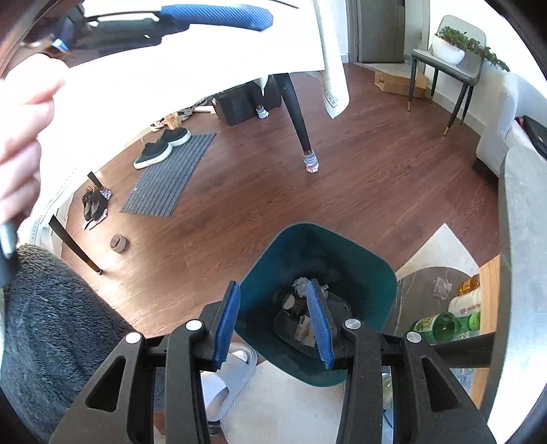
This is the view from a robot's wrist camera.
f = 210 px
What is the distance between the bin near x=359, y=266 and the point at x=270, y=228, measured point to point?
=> 38.5 cm
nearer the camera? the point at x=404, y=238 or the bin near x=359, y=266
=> the bin near x=359, y=266
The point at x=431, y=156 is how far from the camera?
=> 75.4 cm
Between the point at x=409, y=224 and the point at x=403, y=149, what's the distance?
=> 43.2 cm
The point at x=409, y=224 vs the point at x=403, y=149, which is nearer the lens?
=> the point at x=409, y=224
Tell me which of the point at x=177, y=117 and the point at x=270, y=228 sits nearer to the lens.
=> the point at x=270, y=228
